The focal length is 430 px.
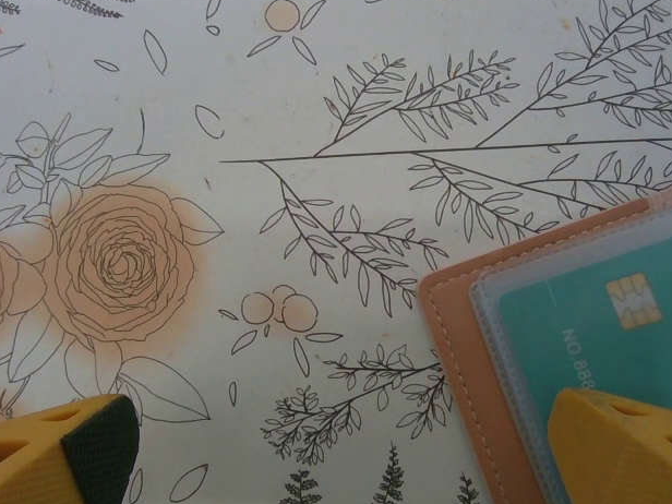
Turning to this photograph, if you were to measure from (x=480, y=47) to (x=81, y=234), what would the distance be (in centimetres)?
11.4

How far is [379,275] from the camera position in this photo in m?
0.106

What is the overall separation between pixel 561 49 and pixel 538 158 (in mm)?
29

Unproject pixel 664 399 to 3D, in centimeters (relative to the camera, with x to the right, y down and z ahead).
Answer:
(7.1, 3.2, 9.2)

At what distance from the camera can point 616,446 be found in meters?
0.073

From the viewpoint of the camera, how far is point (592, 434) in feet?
0.259

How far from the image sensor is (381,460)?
4.05 inches

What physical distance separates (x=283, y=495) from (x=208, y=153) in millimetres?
88

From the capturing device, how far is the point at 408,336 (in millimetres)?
105

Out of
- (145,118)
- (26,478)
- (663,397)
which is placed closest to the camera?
(26,478)

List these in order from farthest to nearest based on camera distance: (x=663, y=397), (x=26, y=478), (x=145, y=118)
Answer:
(x=145, y=118) → (x=663, y=397) → (x=26, y=478)

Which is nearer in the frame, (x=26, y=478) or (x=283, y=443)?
(x=26, y=478)

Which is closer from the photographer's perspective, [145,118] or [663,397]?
[663,397]

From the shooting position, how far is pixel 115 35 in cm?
11.4

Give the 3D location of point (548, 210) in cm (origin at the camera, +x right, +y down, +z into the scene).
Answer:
(5.2, -1.0, 10.5)

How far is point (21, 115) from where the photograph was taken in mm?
114

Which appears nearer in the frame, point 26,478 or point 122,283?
point 26,478

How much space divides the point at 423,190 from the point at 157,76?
0.076 meters

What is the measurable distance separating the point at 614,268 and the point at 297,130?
82 millimetres

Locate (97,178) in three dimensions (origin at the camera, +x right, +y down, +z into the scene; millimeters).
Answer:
(-63, -19, 112)

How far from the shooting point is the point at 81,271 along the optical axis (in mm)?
110

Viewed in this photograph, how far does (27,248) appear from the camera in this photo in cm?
11.2
